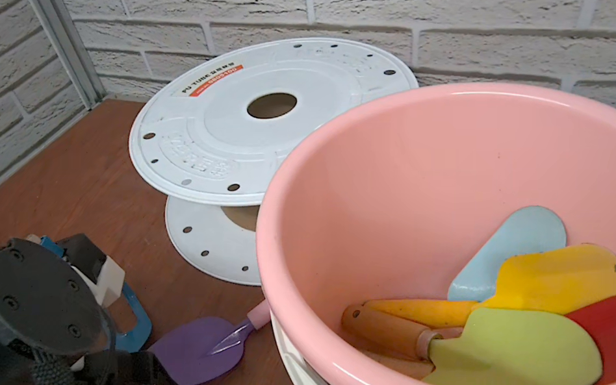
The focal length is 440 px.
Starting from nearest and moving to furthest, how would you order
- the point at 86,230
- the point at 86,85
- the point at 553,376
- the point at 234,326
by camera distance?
the point at 553,376
the point at 234,326
the point at 86,230
the point at 86,85

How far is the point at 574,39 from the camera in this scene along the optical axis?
486 mm

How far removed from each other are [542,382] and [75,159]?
657mm

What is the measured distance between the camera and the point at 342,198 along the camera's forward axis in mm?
297

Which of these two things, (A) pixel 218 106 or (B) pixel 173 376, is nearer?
(B) pixel 173 376

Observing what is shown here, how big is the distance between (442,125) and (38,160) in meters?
0.624

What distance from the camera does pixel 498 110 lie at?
291 millimetres

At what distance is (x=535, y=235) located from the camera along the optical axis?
11.63 inches

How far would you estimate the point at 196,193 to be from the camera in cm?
39.1

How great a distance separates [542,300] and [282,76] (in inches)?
14.75

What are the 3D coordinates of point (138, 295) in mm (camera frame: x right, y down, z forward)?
(-177, 101, 445)

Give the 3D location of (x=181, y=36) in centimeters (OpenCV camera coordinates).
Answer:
(-19.7, -22.1, 72.4)

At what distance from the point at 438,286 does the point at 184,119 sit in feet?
1.032

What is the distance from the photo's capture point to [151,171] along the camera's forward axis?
1.400 feet

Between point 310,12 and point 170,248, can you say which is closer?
point 170,248

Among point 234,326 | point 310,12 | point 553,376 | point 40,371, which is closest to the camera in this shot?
point 40,371

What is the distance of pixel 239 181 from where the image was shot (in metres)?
0.394

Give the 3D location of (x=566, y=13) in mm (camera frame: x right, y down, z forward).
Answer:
(266, -168, 480)

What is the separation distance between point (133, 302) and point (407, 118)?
31.5 cm

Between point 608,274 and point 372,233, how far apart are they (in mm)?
152

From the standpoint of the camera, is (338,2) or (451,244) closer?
(451,244)

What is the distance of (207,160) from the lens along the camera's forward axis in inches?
16.81

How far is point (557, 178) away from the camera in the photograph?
28.4 cm
